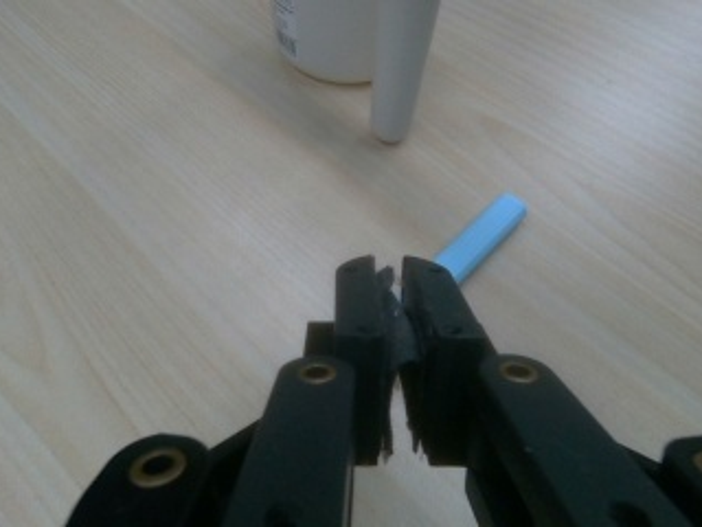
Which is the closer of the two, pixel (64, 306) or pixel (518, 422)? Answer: Pixel (518, 422)
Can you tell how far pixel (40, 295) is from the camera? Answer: 6.3 inches
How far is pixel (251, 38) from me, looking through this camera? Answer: 9.2 inches
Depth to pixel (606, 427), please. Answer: 5.8 inches
